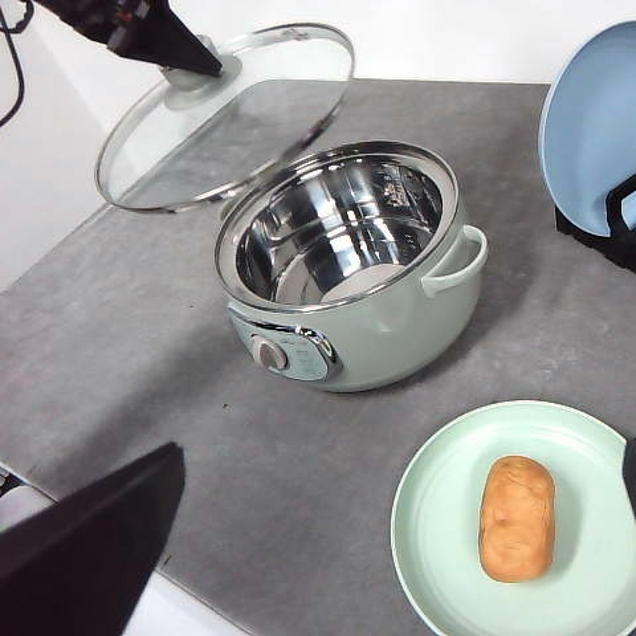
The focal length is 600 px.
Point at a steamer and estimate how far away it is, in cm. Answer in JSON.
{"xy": [346, 265], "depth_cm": 67.4}
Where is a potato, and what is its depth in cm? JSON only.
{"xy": [517, 520], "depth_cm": 41.0}
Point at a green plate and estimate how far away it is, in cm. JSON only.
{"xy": [432, 530], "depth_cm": 46.8}
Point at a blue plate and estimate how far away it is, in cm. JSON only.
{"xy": [623, 113], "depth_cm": 60.1}
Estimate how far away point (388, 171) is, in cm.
62.2
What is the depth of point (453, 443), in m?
0.503
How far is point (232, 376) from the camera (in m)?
0.642
